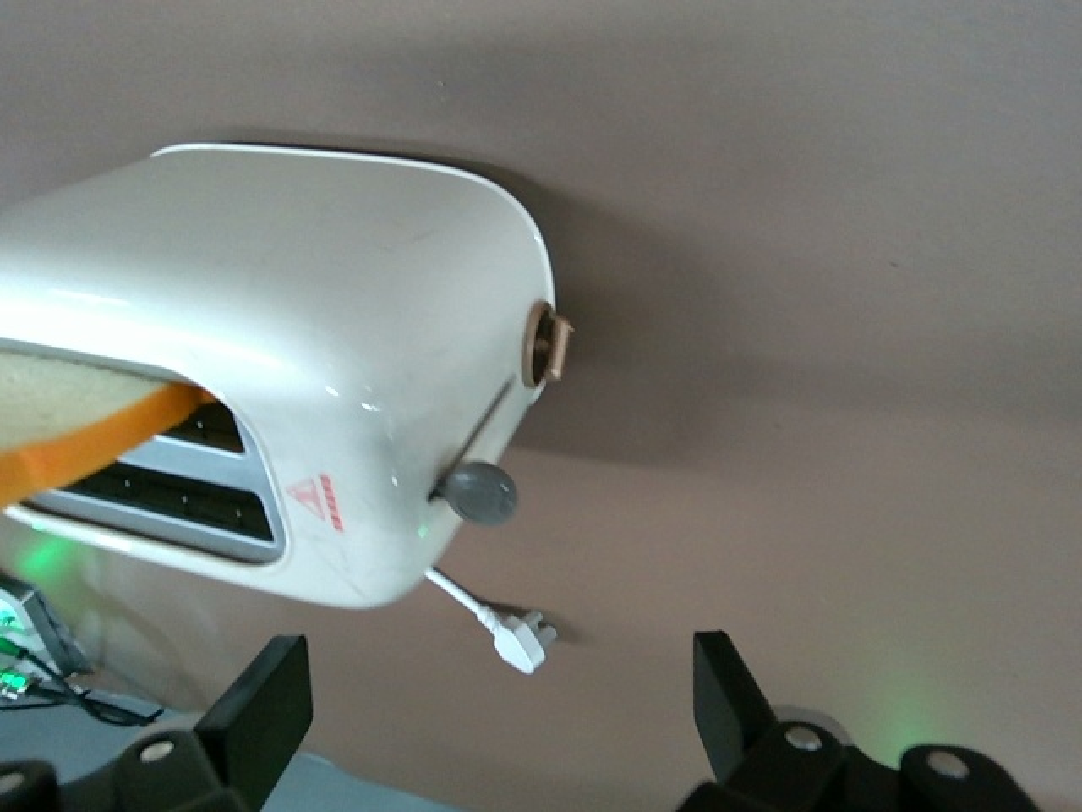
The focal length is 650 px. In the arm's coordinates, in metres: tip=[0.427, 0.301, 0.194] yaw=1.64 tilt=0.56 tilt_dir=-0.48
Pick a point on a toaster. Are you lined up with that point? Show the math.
Toaster: at (286, 322)
Where the gripper would land: (654, 294)
Offset right in the image ≈ -0.083 m
Offset up in the image ≈ 0.048 m (measured parallel to the ground, though from here the point appears below the landing spot)
Image right, in the arm's axes = (cos(yaw), sin(yaw)) = (cos(1.64), sin(1.64)) = (-0.069, 0.998)
Image up, in the arm's axes = (-sin(yaw), cos(yaw)) = (-0.998, -0.069)
Move = offset right × image right + offset up × image up = -0.083 × (-0.069, 0.998) + 0.048 × (-0.998, -0.069) = (-0.042, -0.086) m
New position = tip + move = (0.427, 0.301) + (-0.042, -0.086) = (0.385, 0.215) m
Distance to move = √((-0.042)² + (-0.086)²) = 0.096 m
Lined up (within 0.02 m)? 0.096 ≥ 0.02, so no
